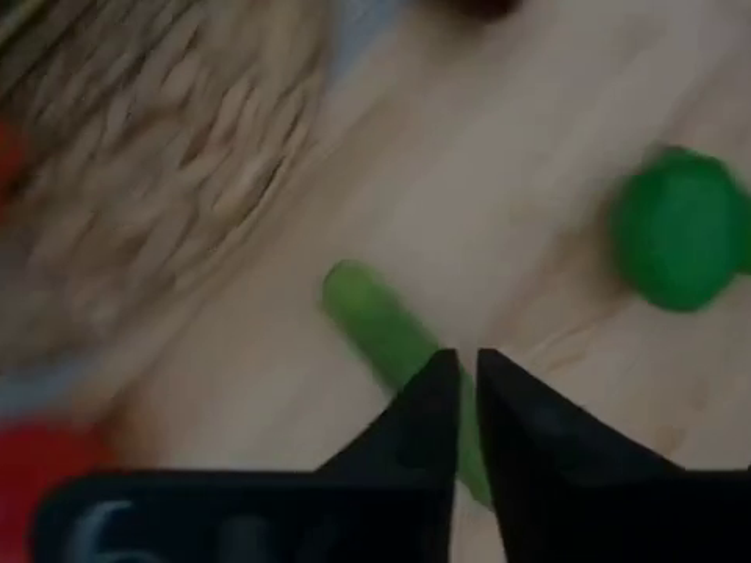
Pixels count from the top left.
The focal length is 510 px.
width of the round green fruit at (681, 208) in scene (cm) = 7.5
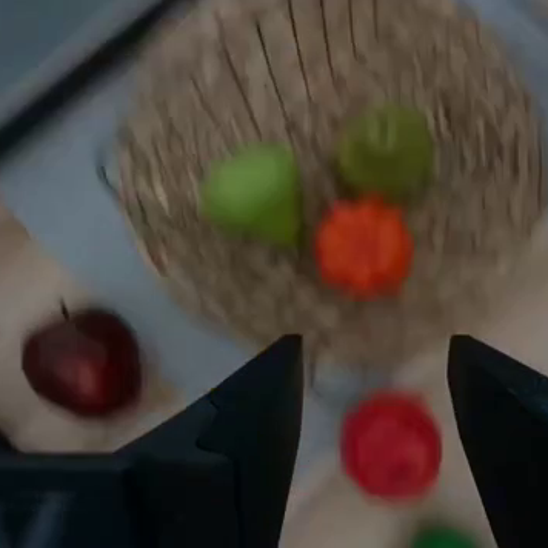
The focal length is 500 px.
width of the green pear at (250, 188) in scene (cm) = 7.2
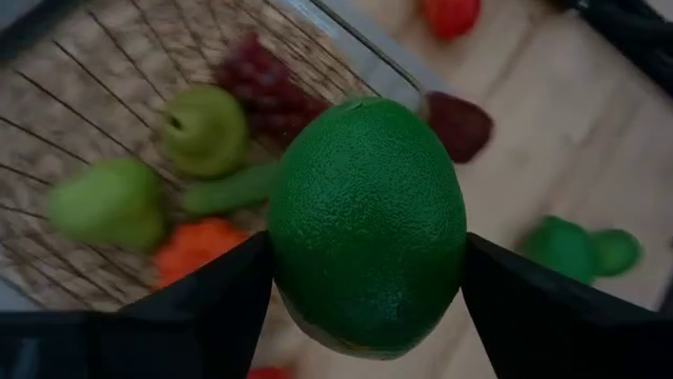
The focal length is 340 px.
width of the green fruit at (368, 230) in scene (cm) = 5.6
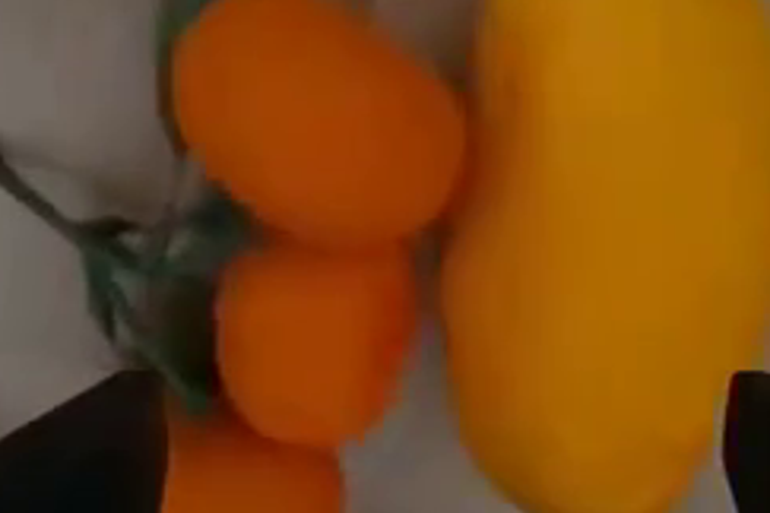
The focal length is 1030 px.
width of the orange fruit at (318, 118) in scene (cm) = 3.3
